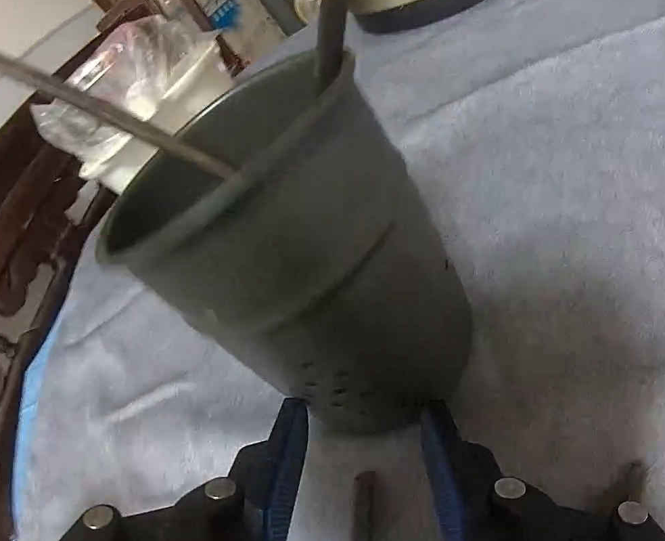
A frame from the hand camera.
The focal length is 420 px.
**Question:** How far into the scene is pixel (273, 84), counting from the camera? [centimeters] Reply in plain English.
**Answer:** The distance from the camera to pixel (273, 84) is 10.8 centimeters.

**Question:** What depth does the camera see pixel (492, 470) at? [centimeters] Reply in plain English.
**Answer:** In camera coordinates, pixel (492, 470) has a depth of 8.2 centimeters.

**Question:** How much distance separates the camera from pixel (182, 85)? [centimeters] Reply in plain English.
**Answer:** Along the camera's viewing axis, pixel (182, 85) is 30.7 centimeters out.

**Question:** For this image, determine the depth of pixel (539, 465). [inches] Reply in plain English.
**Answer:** In camera coordinates, pixel (539, 465) has a depth of 3.9 inches.

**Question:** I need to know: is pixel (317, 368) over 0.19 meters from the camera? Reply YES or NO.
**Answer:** NO.

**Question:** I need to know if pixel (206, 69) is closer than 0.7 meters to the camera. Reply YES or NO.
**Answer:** YES.

